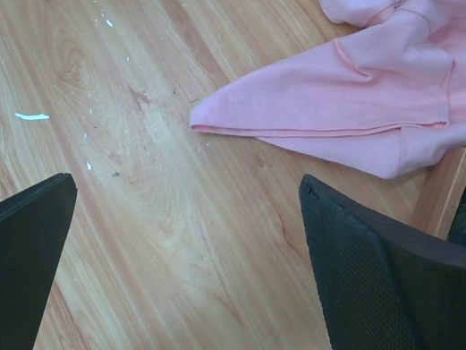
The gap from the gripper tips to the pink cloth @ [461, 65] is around 8.6 in.
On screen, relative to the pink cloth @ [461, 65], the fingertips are lower.
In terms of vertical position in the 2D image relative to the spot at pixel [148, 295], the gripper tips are further up.
